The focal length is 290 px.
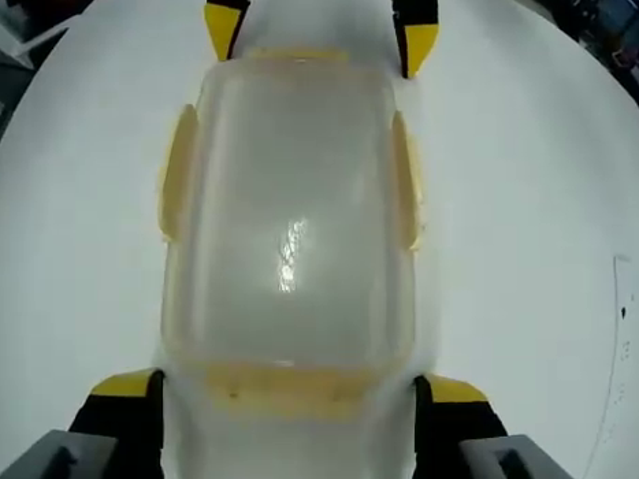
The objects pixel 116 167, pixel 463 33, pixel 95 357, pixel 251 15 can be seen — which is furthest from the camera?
pixel 463 33

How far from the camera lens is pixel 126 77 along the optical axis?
0.148 meters

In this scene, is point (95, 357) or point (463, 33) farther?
point (463, 33)

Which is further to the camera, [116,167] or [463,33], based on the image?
[463,33]

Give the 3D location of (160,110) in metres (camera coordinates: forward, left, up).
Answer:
(0.143, 0.093, 0.080)

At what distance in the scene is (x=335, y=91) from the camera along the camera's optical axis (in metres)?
0.156

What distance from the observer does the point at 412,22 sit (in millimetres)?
123

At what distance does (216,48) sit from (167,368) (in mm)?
179

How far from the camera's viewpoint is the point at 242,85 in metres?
0.151

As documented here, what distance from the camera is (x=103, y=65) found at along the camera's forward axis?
15.1 centimetres

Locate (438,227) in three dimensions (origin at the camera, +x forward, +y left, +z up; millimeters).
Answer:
(142, -62, 6)

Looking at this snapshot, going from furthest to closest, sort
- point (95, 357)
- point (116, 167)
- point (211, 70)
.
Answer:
point (211, 70), point (116, 167), point (95, 357)

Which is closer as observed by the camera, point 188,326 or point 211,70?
point 188,326

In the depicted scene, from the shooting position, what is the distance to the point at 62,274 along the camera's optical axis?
0.367 ft

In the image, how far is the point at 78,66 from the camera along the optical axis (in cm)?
15.0

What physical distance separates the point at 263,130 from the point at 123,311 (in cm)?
11.7

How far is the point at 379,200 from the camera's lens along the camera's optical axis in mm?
140

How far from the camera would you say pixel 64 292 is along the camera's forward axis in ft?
0.361

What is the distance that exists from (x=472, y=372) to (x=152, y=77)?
10.42 inches

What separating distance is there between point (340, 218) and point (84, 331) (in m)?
0.145

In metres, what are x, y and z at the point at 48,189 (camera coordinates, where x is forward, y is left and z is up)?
(0.122, 0.171, 0.035)

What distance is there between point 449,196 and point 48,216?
9.35 inches

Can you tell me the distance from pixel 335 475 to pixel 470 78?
0.274 metres
